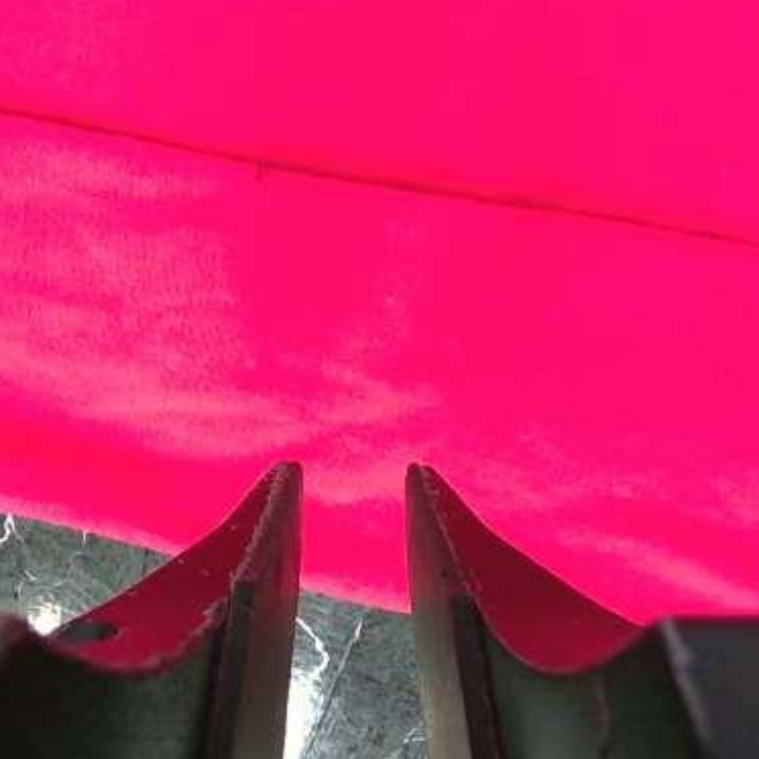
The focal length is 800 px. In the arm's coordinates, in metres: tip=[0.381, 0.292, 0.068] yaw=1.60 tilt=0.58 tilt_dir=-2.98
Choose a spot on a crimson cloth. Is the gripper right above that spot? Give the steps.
Crimson cloth: at (585, 198)
Spot straight below the gripper: (372, 395)
Error right in the picture ≈ 0.048 m
Error up in the picture ≈ 0.048 m
Picture right, in the arm's axes = (cos(yaw), sin(yaw)) = (cos(1.60), sin(1.60)) = (-0.029, 1.000)
Picture up, in the arm's axes = (-sin(yaw), cos(yaw)) = (-1.000, -0.029)
Move = error right · picture right + error up · picture up = 0.048 · (-0.029, 1.000) + 0.048 · (-1.000, -0.029) = (-0.049, 0.047) m
Goal = tip + move = (0.381, 0.292) + (-0.049, 0.047) = (0.332, 0.339) m
Length of the move = √((-0.049)² + 0.047²) = 0.068 m
Lined up (within 0.02 m)? 0.068 ≥ 0.02, so no
